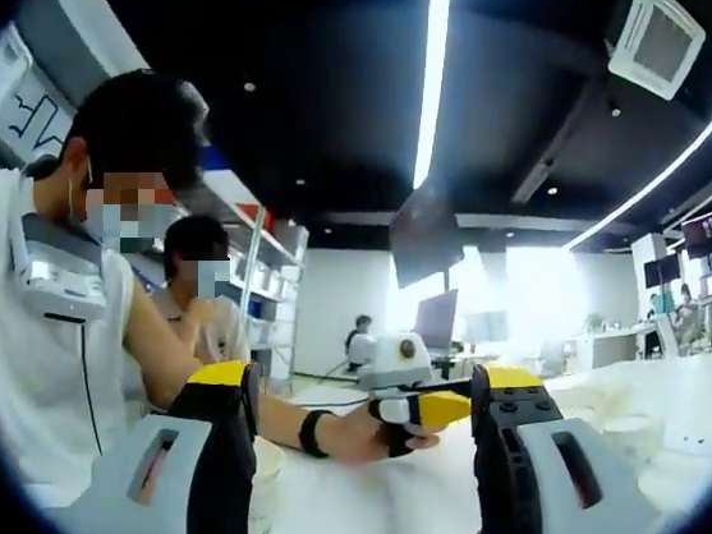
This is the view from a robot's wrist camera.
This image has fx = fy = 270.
Which is at a greater distance from the camera, point (479, 190) or point (382, 17)?
The more distant is point (479, 190).
Distance of point (405, 175) from the lens?
The depth is 3.29 meters.
When you look at this picture and think about how far things are from the camera, which would you say is nearer, point (481, 101) or point (547, 291)?
Point (481, 101) is in front.
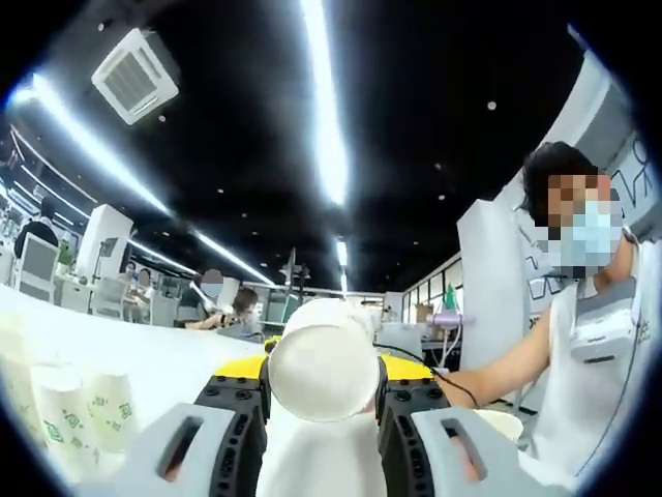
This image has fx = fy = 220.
Which is at a greater distance from the camera, point (189, 390) or point (513, 235)?
The more distant is point (513, 235).
Distance of point (300, 178) from the lens?
The depth is 2.79 meters.
When you look at this picture and think about how far things are from the camera, which would you say is nearer, point (281, 165) or point (205, 217)?
Point (281, 165) is in front.
